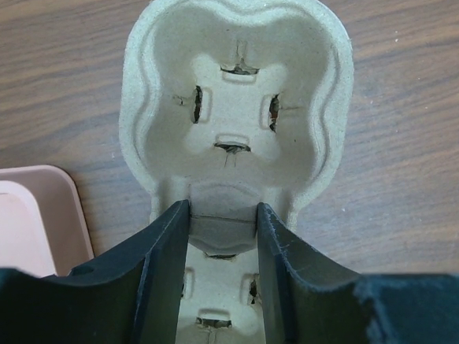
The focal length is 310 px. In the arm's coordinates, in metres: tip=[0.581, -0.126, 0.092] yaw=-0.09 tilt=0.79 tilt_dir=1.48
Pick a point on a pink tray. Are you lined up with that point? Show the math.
Pink tray: pixel (34, 223)
Spot straight below the gripper: (222, 208)
Offset right in the image ≈ -0.112 m
Offset up in the image ≈ -0.016 m
Image right, in the arm's axes = (cos(yaw), sin(yaw)) = (cos(-0.09), sin(-0.09)) = (0.996, -0.090)
Image up, in the arm's axes = (-sin(yaw), cos(yaw)) = (0.090, 0.996)
Move = offset right · image right + offset up · image up = -0.112 · (0.996, -0.090) + (-0.016) · (0.090, 0.996) = (-0.113, -0.006) m
Goal = tip + move = (0.581, -0.126) + (-0.113, -0.006) = (0.468, -0.132) m
Length of the move = √((-0.113)² + (-0.006)²) = 0.113 m
Lined up (within 0.02 m)? 0.113 ≥ 0.02, so no
